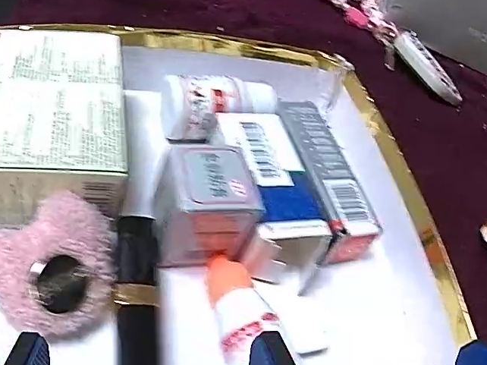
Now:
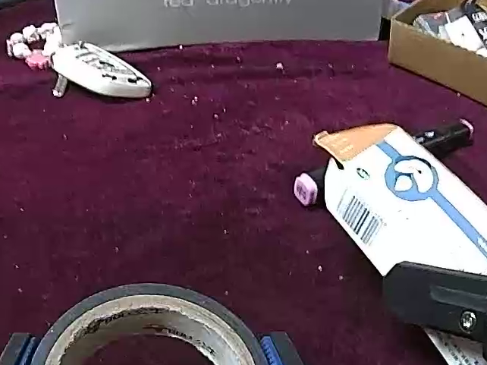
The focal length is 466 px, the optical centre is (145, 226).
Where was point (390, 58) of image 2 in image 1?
out of view
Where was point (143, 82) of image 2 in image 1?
[457, 93]
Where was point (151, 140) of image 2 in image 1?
[473, 152]
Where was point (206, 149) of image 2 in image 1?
out of view
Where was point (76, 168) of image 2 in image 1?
[437, 155]
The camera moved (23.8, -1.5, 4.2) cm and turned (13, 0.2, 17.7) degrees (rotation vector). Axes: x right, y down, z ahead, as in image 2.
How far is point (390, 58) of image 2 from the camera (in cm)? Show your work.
In image 1: out of view, so can't triangulate
Estimated depth ≈ 33.0 cm
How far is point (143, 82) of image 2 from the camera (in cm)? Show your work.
In image 1: (457, 93)
Lens distortion: too large to triangulate
Estimated depth ≈ 31.4 cm
